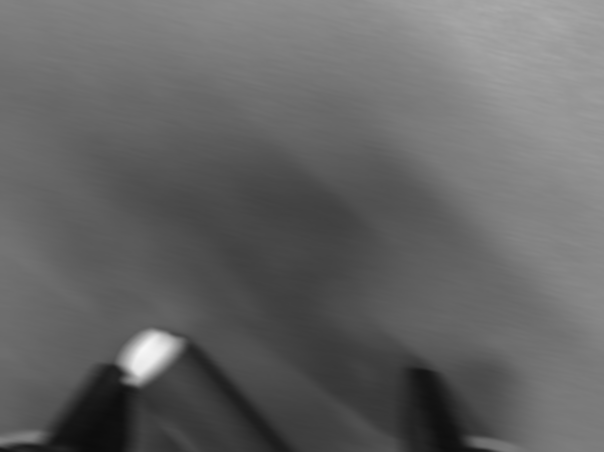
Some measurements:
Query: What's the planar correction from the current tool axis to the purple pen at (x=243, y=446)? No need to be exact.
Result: Left: 4 millimeters, then down: 3 millimeters.
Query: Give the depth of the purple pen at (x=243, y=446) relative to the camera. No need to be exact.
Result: 146 millimeters.
